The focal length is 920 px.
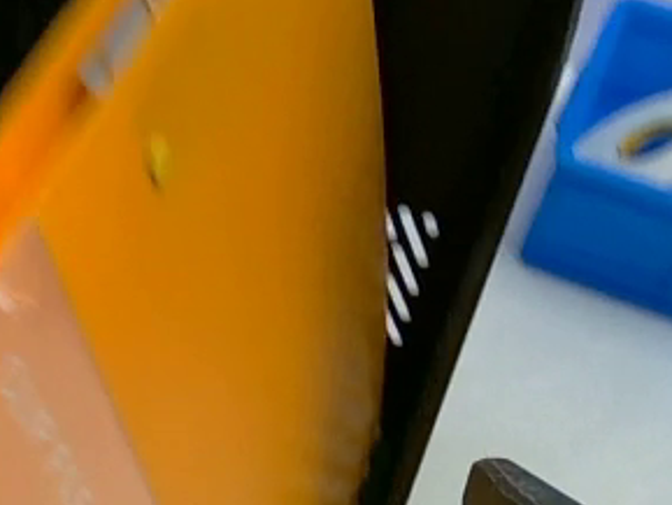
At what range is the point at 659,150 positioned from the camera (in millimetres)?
610

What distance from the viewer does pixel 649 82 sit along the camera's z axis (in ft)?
2.217

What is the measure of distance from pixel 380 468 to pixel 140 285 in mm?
287

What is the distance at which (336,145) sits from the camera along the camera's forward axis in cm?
29.6

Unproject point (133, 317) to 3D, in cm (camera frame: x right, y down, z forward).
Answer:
(-3.6, 1.2, 16.2)

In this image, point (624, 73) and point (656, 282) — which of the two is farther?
point (624, 73)

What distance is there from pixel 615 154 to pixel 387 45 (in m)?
0.308

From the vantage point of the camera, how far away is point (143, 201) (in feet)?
0.532

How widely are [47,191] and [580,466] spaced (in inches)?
16.27

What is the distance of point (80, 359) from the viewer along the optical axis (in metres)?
0.143

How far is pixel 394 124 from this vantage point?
0.372 metres

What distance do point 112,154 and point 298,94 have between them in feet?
0.356

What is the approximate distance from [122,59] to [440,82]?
21.4 cm

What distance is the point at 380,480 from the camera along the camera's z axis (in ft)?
1.393

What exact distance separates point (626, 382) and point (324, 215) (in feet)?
1.000

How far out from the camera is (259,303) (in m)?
0.237

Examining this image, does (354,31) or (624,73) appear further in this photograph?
(624,73)

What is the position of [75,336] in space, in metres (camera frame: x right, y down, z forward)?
(-0.041, 0.013, 0.141)

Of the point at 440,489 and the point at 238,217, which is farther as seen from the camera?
the point at 440,489

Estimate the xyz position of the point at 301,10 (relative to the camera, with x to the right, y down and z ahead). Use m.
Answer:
(-0.010, -0.062, 0.246)

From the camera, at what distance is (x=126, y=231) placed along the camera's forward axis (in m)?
0.157

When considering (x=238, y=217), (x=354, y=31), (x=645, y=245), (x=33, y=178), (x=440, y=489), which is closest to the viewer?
(x=33, y=178)

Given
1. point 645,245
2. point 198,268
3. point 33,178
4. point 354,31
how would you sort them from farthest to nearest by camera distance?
point 645,245, point 354,31, point 198,268, point 33,178
